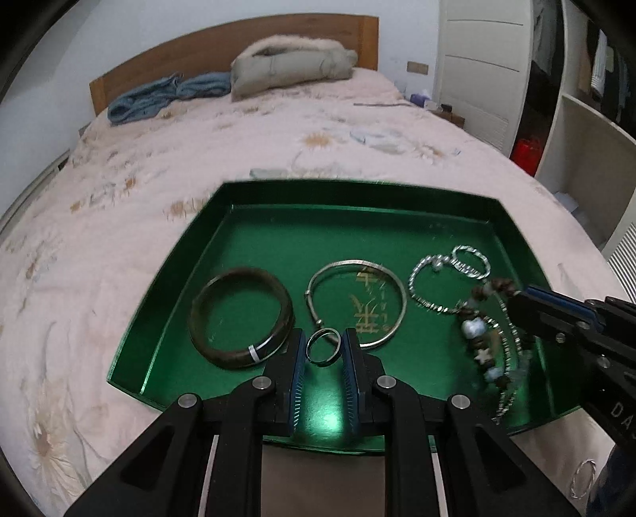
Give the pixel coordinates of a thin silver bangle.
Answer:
[357, 302]

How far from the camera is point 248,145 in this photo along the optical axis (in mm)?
380

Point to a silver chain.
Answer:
[449, 278]

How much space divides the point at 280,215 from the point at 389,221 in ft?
0.349

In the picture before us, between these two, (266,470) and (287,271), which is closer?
(266,470)

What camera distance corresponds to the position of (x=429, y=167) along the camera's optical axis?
1.055ft

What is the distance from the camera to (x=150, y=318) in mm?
136

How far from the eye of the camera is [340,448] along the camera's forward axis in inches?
4.10

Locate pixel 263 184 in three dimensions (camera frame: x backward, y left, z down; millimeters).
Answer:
(-232, 61, -88)

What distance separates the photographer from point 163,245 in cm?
20.9

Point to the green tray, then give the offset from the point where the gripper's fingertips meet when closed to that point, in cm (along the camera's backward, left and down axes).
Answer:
(278,190), offset (-10.5, 4.5, -11.6)

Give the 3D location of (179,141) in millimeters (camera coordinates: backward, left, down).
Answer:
(-466, 356, -319)

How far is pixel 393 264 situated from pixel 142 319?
19.0cm

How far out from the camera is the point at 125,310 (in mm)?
156

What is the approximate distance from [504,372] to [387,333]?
9.0 cm

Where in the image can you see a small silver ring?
(322,346)

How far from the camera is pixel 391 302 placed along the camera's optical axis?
16.5 centimetres

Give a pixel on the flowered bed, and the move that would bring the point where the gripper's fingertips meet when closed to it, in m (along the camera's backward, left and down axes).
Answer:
(159, 167), offset (-0.230, 0.315, -0.233)

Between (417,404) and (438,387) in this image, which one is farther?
(438,387)

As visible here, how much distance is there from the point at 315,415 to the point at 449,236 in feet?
0.628

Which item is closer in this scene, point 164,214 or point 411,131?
point 164,214

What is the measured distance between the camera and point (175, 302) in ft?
0.536

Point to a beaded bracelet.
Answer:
(483, 346)
